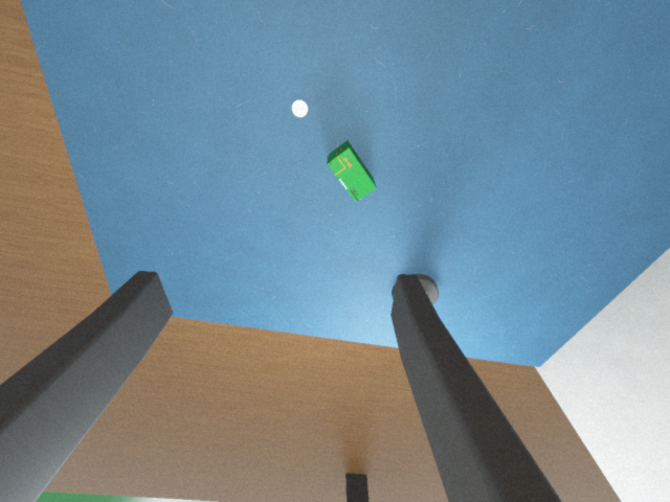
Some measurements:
Pixel 410,152 sits 42 cm from the camera.
The picture puts pixel 544,371 at a depth of 72 cm.
Relative to the camera, the coin at 299,108 sits at a depth of 38 cm.
The vector from the coin at 299,108 to the box at 351,170 has a length of 11 cm.
Seen from the camera, pixel 292,282 lies at a depth of 56 cm.
Along the camera's viewing axis, the box at 351,170 is 39 cm out.
Pixel 663,213 appears at a camera distance of 48 cm.
